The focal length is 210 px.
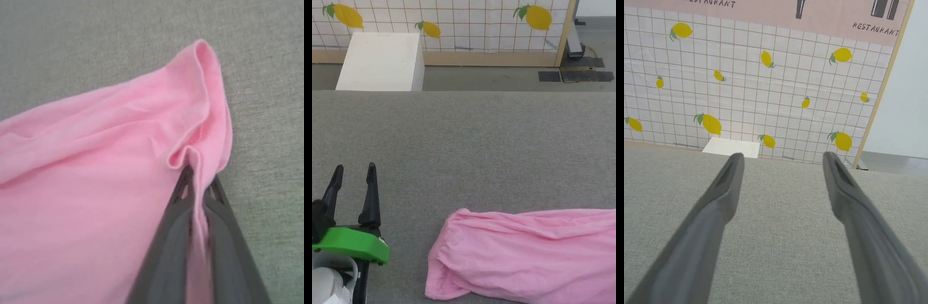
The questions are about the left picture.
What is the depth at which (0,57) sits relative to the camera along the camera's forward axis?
0.223 metres

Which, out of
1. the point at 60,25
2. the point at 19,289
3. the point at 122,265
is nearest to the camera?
the point at 122,265

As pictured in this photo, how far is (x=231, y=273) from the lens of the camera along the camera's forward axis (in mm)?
54

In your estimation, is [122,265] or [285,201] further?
[122,265]

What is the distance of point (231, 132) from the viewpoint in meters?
0.104

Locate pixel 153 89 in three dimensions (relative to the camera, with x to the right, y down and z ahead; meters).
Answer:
(0.002, -0.036, 0.126)

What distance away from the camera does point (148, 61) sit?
14.5 cm

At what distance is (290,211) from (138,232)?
7.7 cm

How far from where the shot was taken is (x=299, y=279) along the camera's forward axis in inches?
3.41

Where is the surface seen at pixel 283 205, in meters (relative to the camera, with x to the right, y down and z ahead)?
(0.064, 0.026, 0.095)

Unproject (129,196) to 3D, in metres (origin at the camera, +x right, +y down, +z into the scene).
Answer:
(-0.011, 0.024, 0.120)

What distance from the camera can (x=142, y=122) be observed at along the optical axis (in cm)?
12.4

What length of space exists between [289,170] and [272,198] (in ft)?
0.054

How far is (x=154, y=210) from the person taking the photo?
113mm

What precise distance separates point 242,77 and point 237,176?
0.057 metres

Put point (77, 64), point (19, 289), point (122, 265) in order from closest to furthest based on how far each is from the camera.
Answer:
point (122, 265), point (19, 289), point (77, 64)

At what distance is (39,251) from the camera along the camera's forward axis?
0.448 ft

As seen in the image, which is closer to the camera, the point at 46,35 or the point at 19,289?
the point at 19,289

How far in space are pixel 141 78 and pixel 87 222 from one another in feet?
0.290

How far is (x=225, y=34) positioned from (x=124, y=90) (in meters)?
0.071

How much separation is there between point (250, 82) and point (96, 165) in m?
0.099

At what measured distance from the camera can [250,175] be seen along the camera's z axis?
10.3 cm

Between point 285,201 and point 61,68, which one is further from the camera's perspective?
point 61,68
